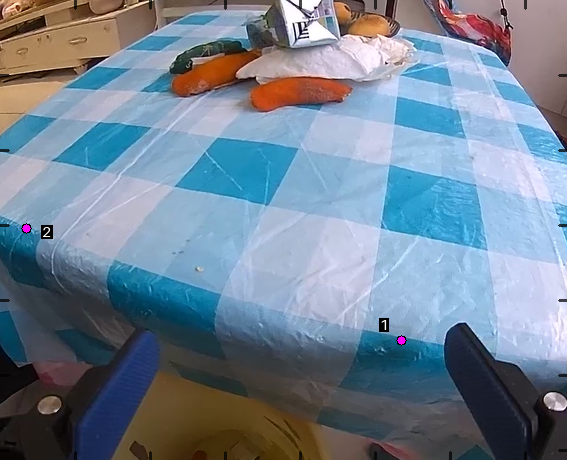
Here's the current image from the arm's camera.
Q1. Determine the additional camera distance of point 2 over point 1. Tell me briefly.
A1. By about 38 millimeters.

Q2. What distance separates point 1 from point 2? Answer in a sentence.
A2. It comes to 194 millimeters.

